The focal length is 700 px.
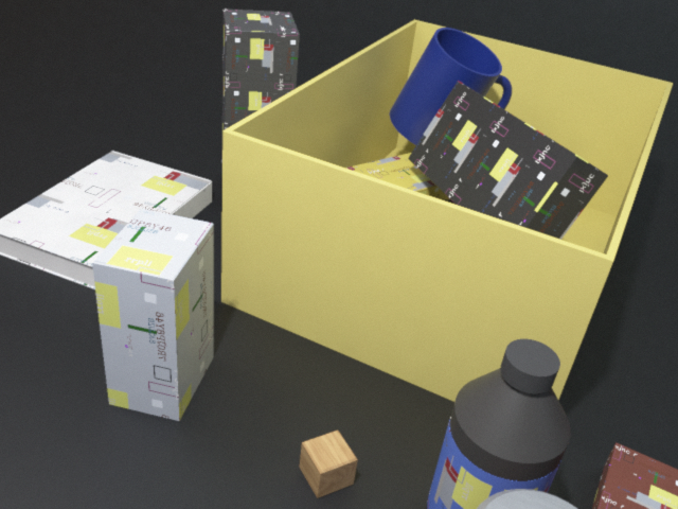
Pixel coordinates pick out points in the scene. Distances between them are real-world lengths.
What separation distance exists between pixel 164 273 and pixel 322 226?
0.141 meters

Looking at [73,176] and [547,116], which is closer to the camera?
[73,176]

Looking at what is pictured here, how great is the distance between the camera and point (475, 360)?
540 millimetres

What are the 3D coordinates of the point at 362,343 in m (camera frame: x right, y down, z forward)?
(0.020, 0.074, 0.586)

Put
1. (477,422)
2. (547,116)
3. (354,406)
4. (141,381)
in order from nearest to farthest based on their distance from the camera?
(477,422) → (141,381) → (354,406) → (547,116)

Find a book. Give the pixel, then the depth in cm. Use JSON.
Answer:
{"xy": [93, 213], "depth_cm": 69.4}

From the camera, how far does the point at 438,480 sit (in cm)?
44.3

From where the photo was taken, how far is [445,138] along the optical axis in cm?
66.9

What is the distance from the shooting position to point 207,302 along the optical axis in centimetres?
53.2

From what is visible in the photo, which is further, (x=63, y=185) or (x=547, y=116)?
(x=547, y=116)

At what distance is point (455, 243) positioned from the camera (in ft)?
1.636

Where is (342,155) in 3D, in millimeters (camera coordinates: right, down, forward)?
(4, -109, 776)

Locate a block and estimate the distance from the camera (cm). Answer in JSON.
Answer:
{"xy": [327, 463], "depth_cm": 47.1}

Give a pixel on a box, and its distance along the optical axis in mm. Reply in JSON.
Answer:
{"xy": [156, 312], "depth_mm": 468}

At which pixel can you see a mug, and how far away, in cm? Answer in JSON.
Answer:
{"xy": [444, 77], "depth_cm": 70.8}

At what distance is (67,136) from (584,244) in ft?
2.080

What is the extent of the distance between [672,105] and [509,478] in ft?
3.261

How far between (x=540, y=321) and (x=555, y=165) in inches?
4.92

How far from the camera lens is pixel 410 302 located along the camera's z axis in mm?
543

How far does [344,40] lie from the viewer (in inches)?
50.94

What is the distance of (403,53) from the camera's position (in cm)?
83.9
